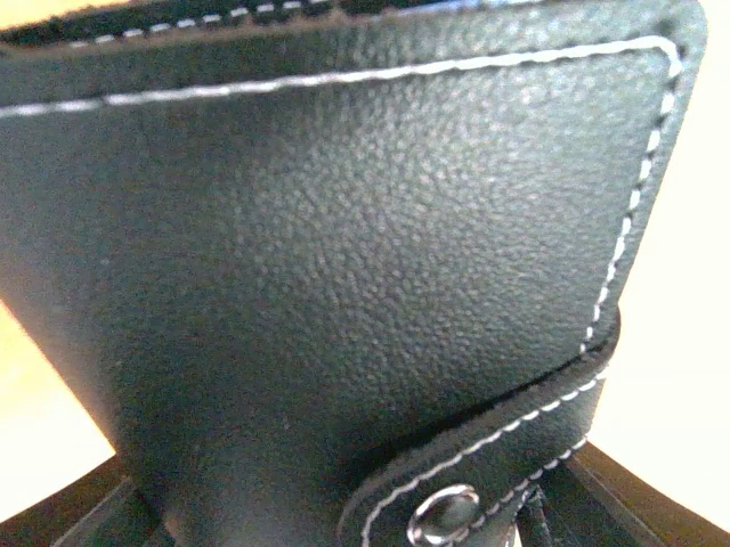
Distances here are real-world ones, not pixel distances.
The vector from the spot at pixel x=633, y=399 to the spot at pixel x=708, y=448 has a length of 2 inches.
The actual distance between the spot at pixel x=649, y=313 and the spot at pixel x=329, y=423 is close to 6 inches.
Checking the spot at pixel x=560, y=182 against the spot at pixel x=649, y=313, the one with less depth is the spot at pixel x=560, y=182.
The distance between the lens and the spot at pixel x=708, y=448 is 8 inches.
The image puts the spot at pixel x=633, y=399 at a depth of 7 inches.
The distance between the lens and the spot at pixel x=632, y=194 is 2 inches.
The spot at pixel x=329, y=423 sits 2 inches from the camera.
